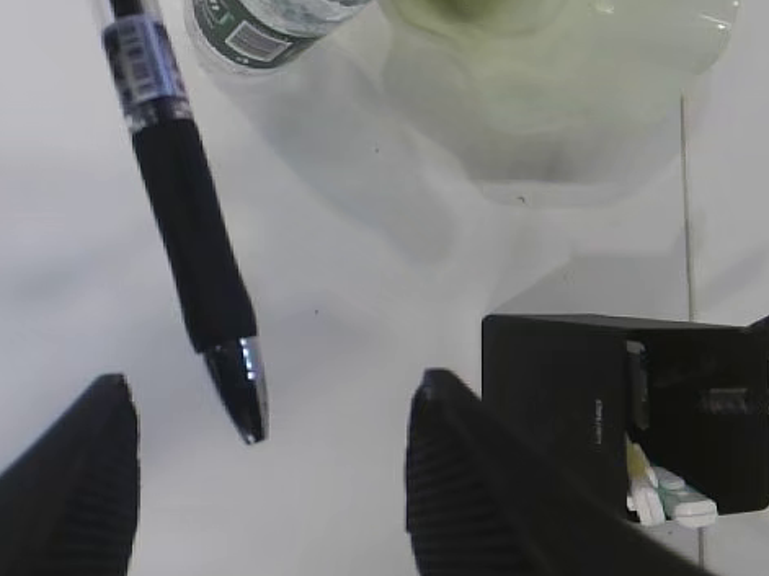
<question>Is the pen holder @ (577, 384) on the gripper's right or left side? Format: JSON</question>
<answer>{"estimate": "right"}</answer>
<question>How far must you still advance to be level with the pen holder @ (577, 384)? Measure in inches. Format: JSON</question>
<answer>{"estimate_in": 7.1}</answer>
